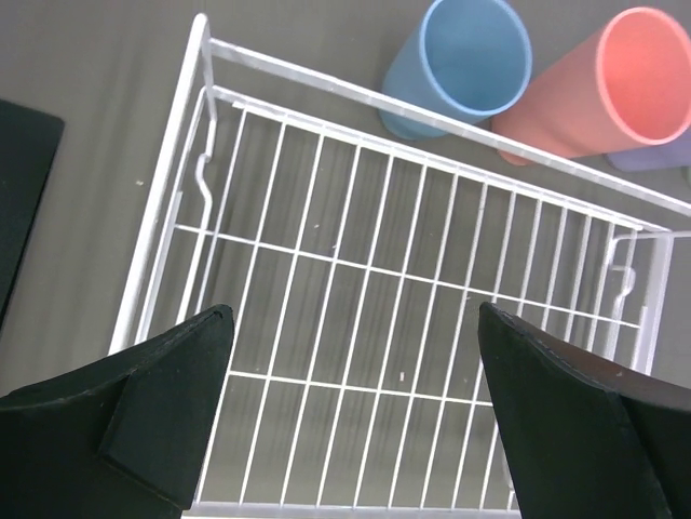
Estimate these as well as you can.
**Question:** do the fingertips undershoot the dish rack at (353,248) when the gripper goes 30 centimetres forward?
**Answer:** no

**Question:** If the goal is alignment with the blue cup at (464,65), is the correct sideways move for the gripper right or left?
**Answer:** right

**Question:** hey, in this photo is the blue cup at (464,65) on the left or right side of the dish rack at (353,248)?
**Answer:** right

